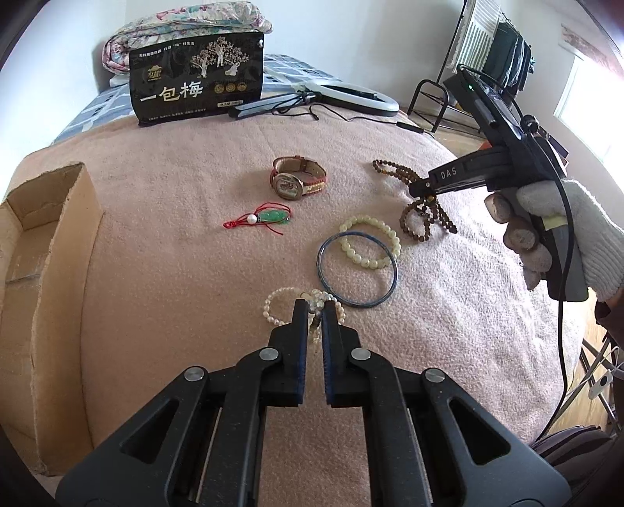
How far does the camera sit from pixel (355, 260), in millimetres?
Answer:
203 millimetres
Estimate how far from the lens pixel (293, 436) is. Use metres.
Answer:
0.112 metres
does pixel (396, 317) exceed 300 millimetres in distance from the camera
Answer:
No
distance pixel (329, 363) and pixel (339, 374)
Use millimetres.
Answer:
7 millimetres
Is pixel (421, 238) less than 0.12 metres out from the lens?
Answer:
No
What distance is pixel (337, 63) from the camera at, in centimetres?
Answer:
136.1 centimetres
